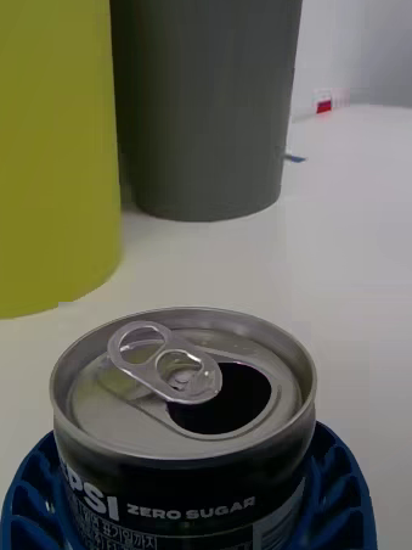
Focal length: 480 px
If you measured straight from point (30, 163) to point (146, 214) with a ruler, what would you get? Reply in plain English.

The vector from point (30, 163) to point (146, 214) has a length of 19.8 centimetres.

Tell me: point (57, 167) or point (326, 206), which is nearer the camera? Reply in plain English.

Of point (57, 167) and point (326, 206), the camera is closer to point (57, 167).

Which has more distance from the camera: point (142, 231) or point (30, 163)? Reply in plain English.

Measured from the camera, the farther of point (30, 163) and point (142, 231) is point (142, 231).

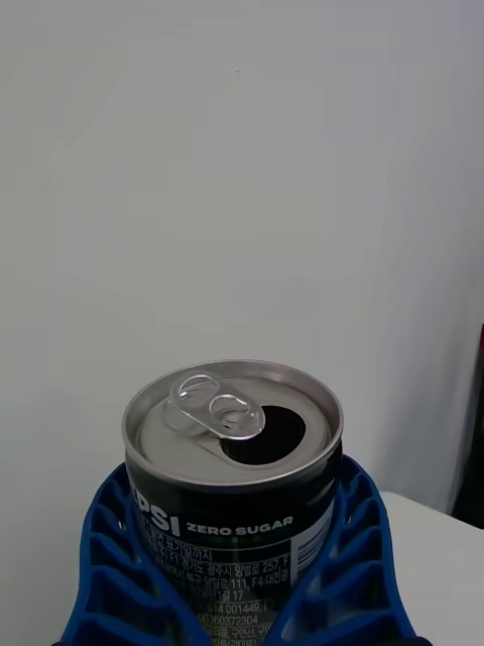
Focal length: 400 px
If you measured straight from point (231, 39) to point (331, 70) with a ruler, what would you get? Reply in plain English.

The vector from point (231, 39) to point (331, 70) has a length of 12.6 centimetres.

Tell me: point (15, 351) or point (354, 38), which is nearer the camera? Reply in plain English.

Of point (15, 351) and point (354, 38), the camera is closer to point (15, 351).

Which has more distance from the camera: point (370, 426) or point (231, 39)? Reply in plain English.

Measured from the camera, the farther of point (231, 39) and point (370, 426) is point (370, 426).

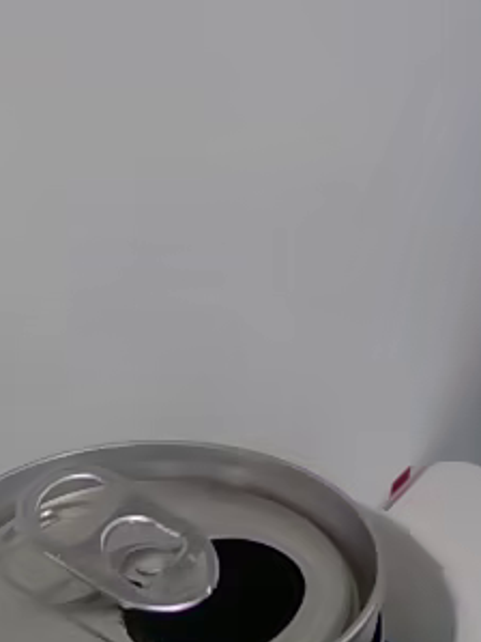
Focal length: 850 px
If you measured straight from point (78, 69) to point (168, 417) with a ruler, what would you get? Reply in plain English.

The vector from point (78, 69) to point (168, 417) has a length of 23.0 centimetres.

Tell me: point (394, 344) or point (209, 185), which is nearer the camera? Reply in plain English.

Of point (394, 344) and point (209, 185), the camera is closer to point (209, 185).

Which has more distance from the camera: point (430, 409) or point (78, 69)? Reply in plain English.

Measured from the camera, the farther of point (78, 69) and point (430, 409) is point (430, 409).

